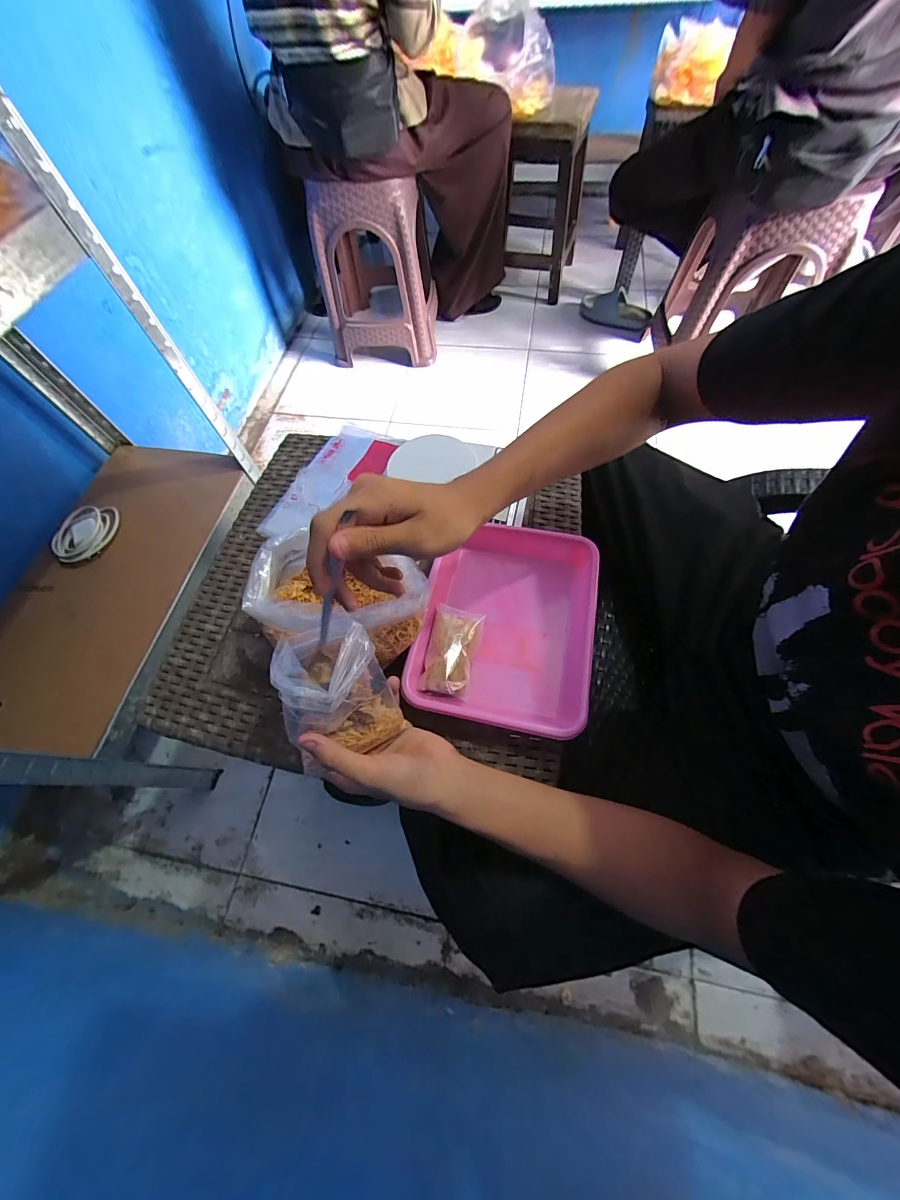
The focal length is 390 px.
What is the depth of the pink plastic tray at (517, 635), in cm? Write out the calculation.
Opposite edges: (502, 525), (502, 728)
Real size ≈ 22.0 cm
Size in the image = 728 − 525 = 203 px
Distance from the camera = focal length × real size ÷ size in the image = 390 × 22.0 ÷ 203 = 42.3 cm
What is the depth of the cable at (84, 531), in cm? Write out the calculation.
Opposite edges: (114, 508), (61, 564)
Real size ≈ 13.6 cm
Size in the image = √((114 − 61)² + (564 − 508)²) = 77 px
Distance from the camera = focal length × real size ÷ size in the image = 390 × 13.6 ÷ 77 = 68.9 cm
